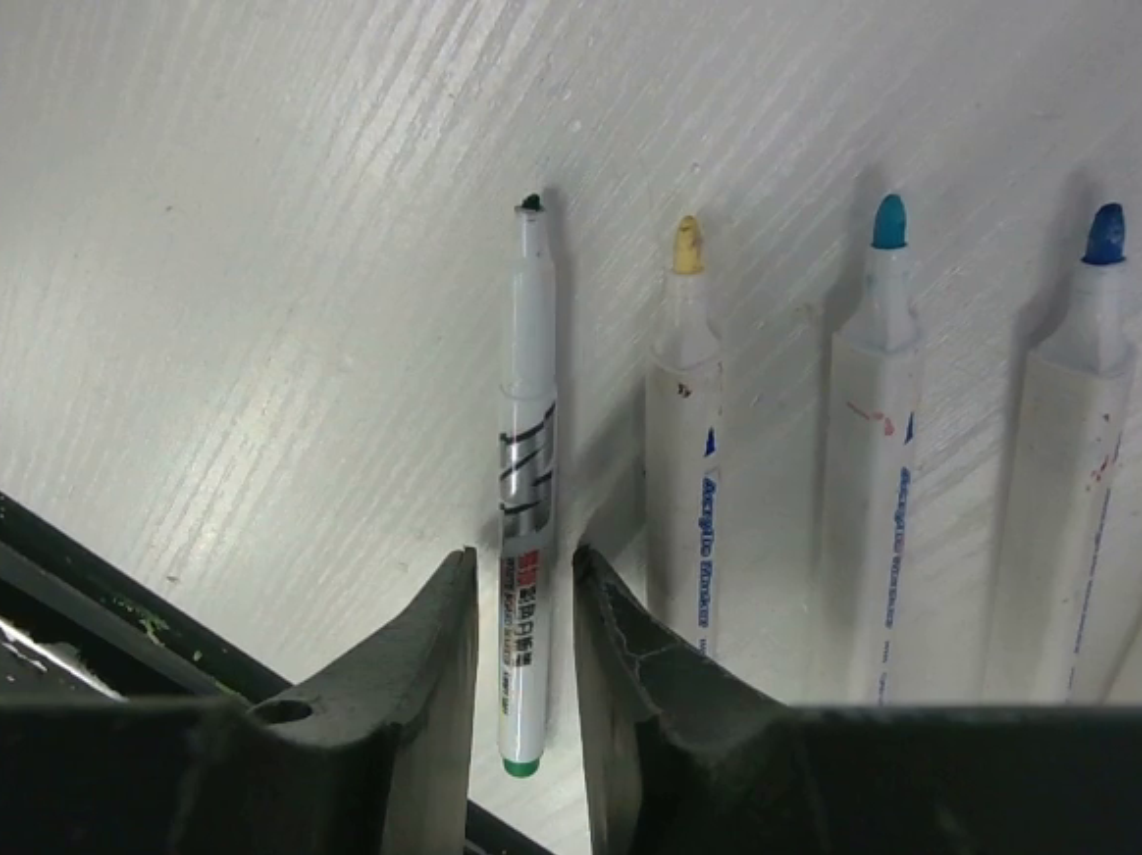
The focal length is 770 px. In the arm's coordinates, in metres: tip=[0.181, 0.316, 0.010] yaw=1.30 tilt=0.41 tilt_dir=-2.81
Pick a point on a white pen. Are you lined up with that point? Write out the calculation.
White pen: pixel (528, 381)
Where the gripper would land: (526, 559)
Offset right in the picture ≈ 0.001 m
Offset up in the picture ≈ 0.039 m
Picture right, in the arm's axes = (cos(yaw), sin(yaw)) = (cos(1.30), sin(1.30)) = (0.267, 0.964)
Picture up, in the arm's axes = (-sin(yaw), cos(yaw)) = (-0.964, 0.267)
Move = offset right × picture right + offset up × picture up = 0.001 × (0.267, 0.964) + 0.039 × (-0.964, 0.267) = (-0.037, 0.011) m
Target = tip + move = (0.181, 0.316) + (-0.037, 0.011) = (0.144, 0.327) m
Length of the move = √((-0.037)² + 0.011²) = 0.039 m
Lined up (within 0.02 m)? 0.039 ≥ 0.02, so no
